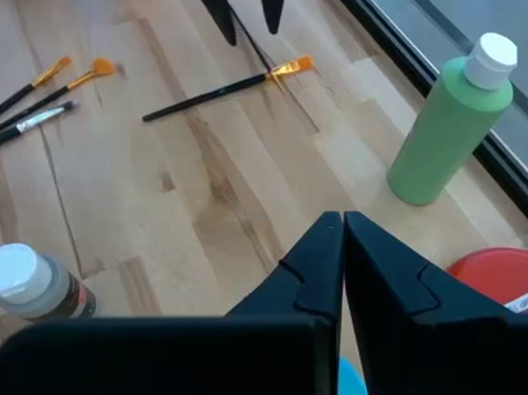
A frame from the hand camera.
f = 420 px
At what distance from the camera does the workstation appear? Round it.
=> 35 centimeters
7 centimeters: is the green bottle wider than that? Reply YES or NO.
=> NO
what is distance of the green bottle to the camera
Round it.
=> 27 centimeters
